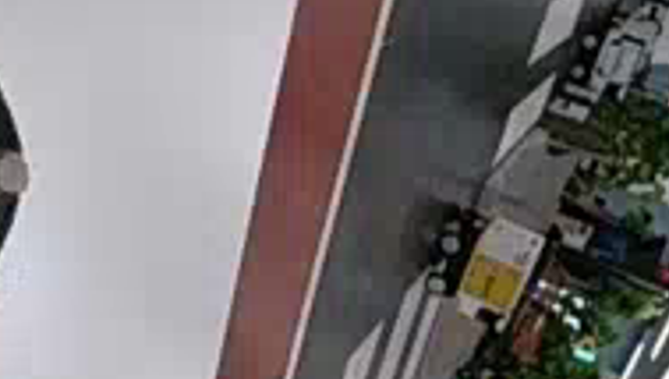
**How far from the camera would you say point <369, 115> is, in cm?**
around 336.7 cm

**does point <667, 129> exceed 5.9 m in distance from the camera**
yes

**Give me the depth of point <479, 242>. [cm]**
around 574.2 cm

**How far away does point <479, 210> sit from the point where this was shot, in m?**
around 6.586 m

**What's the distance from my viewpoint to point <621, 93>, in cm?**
around 920.0 cm

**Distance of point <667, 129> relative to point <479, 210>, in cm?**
around 355.2 cm

